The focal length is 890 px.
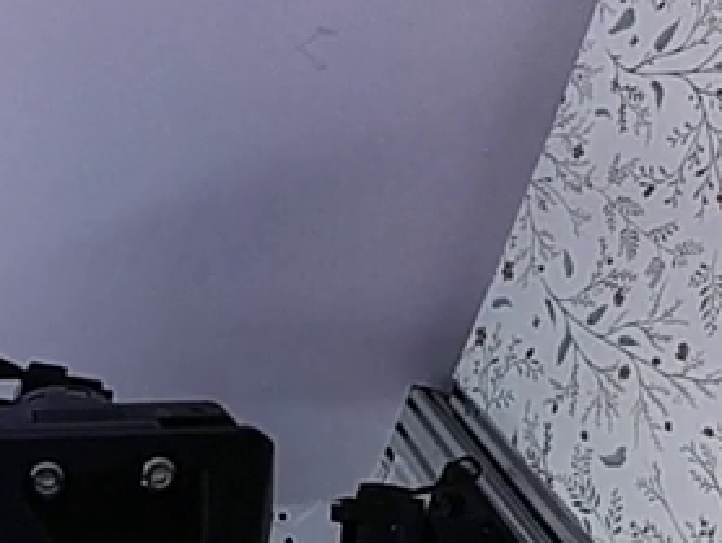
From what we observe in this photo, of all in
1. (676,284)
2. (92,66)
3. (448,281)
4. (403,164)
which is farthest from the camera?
(448,281)

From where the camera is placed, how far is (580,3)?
0.771 metres

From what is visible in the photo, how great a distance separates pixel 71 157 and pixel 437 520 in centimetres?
40.9

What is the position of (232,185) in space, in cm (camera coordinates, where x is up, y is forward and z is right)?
(7.3, 73.9, -10.7)

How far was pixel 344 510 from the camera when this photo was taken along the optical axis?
606mm

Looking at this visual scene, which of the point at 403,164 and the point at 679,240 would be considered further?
the point at 403,164

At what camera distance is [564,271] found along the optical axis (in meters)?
0.692

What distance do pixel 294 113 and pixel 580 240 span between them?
0.838 ft

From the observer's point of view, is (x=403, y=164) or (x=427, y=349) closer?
(x=403, y=164)

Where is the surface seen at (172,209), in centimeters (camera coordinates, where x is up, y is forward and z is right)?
(5.3, 73.1, -15.7)

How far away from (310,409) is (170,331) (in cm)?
16.0

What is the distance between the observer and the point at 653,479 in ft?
1.792

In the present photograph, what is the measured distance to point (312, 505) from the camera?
616mm

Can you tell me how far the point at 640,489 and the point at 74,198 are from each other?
1.606 feet

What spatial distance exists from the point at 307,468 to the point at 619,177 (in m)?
0.422

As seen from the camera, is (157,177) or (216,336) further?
(216,336)

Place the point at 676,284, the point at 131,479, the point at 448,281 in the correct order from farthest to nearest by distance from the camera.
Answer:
1. the point at 448,281
2. the point at 676,284
3. the point at 131,479

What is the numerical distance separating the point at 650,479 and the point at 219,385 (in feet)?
1.347

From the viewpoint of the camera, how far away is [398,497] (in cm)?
63.2

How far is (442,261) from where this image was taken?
82.3 centimetres

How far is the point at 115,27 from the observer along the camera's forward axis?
66.4 cm

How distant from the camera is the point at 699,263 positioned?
554 mm

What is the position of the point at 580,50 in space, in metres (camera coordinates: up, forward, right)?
(0.205, 0.787, 0.202)
